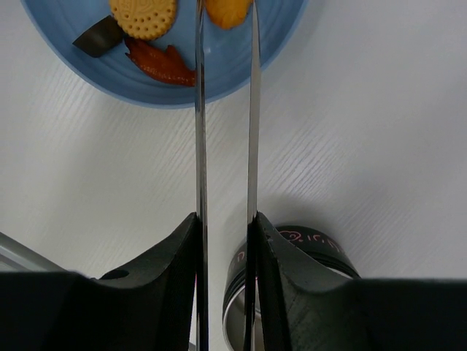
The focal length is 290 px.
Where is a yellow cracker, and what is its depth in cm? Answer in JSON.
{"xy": [144, 20], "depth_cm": 20.0}
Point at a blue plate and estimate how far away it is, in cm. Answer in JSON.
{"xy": [60, 20], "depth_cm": 20.4}
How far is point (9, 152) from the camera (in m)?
0.253
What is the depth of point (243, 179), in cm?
25.2
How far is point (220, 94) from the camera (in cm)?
20.3
